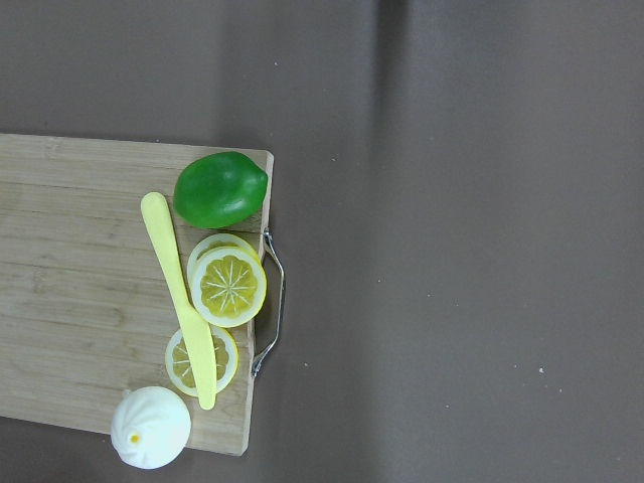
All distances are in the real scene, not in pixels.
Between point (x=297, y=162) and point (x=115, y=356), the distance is 8.4 in.
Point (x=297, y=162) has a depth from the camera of 14.7 in.
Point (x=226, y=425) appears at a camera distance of 14.2 in.
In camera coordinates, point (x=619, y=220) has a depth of 13.3 in.
